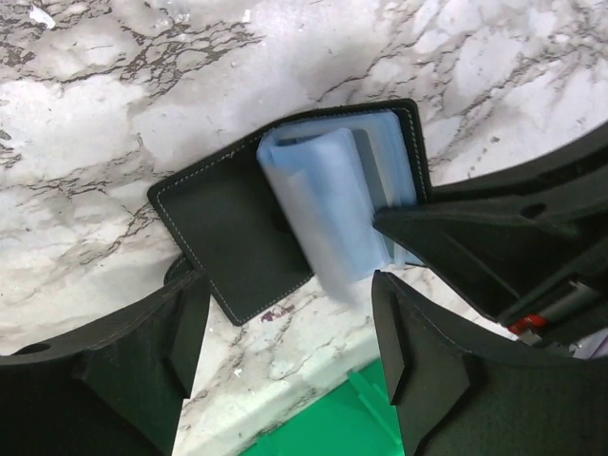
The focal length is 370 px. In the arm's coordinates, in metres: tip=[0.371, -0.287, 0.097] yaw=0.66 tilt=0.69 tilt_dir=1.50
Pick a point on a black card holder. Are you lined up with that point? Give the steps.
Black card holder: pixel (220, 211)
Going straight down, the gripper lands at: (230, 221)
Gap right in the picture ≈ -0.005 m
Gap up in the picture ≈ 0.006 m
Picture right, in the arm's axes = (cos(yaw), sin(yaw)) = (cos(0.66), sin(0.66)) = (0.790, 0.613)
Picture up, in the arm's axes = (-sin(yaw), cos(yaw)) = (-0.613, 0.790)
Move = gap right × picture right + gap up × picture up = -0.005 × (0.790, 0.613) + 0.006 × (-0.613, 0.790) = (-0.008, 0.002) m
New position = tip + move = (0.371, -0.287) + (-0.008, 0.002) = (0.363, -0.285) m
Length of the move = √((-0.008)² + 0.002²) = 0.008 m
Lined up (within 0.02 m)? 0.008 < 0.02, so yes
